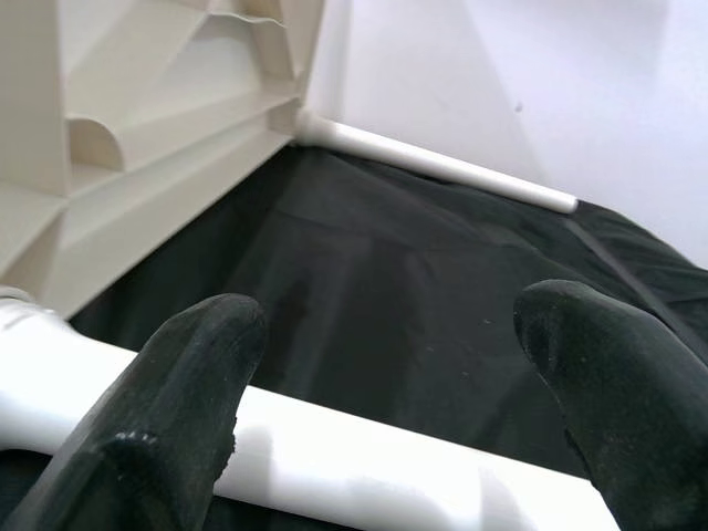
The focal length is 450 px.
Question: closest to cam between the spot at pixel <239, 341> and the spot at pixel <643, 284>?
Answer: The spot at pixel <239, 341>.

Question: Please report the distance between the lens and the spot at pixel <561, 346>. (Unit: cm)
Answer: 8.4 cm.

Question: Depth of the spot at pixel <324, 287> from the viewer? (Unit: cm)
Answer: 28.5 cm.

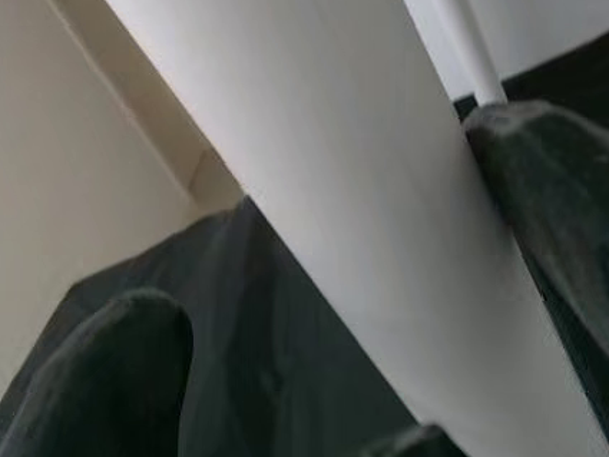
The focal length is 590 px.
Question: closest to cam between the spot at pixel <391, 70> and the spot at pixel <432, 366>?
Answer: The spot at pixel <391, 70>.

Question: Please report the distance between the lens and the spot at pixel <386, 111>. (Unit: cm)
Answer: 7.8 cm.

Question: Depth of the spot at pixel <384, 224> from the viewer? (Unit: cm)
Answer: 8.4 cm.

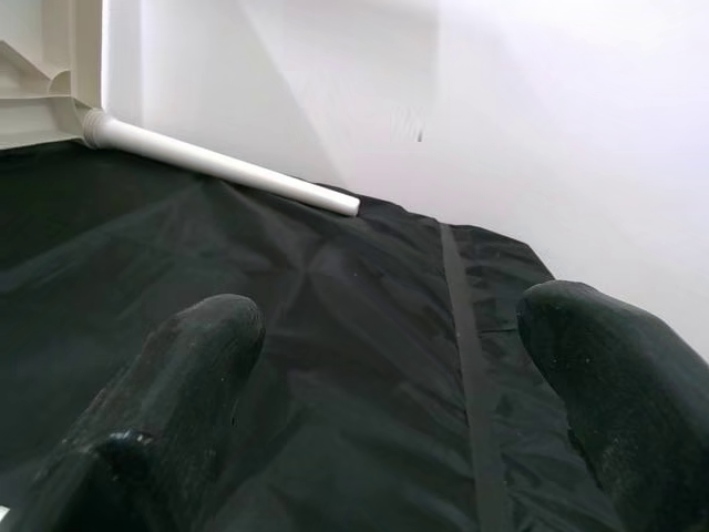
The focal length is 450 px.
Question: closest to cam between the spot at pixel <603, 181> and the spot at pixel <421, 336>?
Answer: The spot at pixel <421, 336>.

Question: Please report the distance between the lens and the spot at pixel <96, 311>. (Unit: cm)
Answer: 25.0 cm.

Question: Depth of the spot at pixel <542, 28> from the viewer? (Unit: cm)
Answer: 54.0 cm.

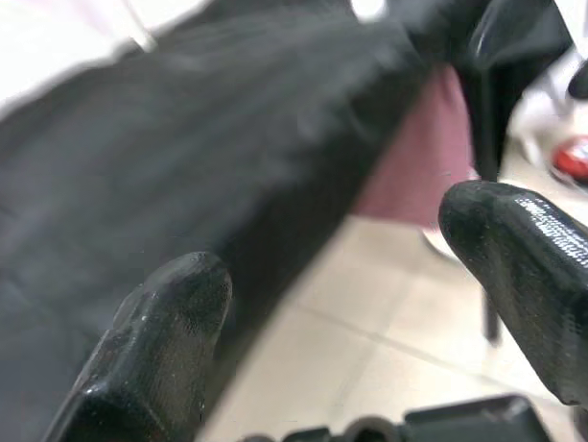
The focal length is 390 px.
Question: closest to cam between the spot at pixel <495, 279> and the spot at pixel <100, 368>?
Answer: The spot at pixel <100, 368>.

Question: Please report the distance between the lens and the spot at pixel <420, 333>. (Unit: cm)
Answer: 82.9 cm.

Question: Depth of the spot at pixel <526, 353> from the viewer? (Unit: cm)
Answer: 7.4 cm.

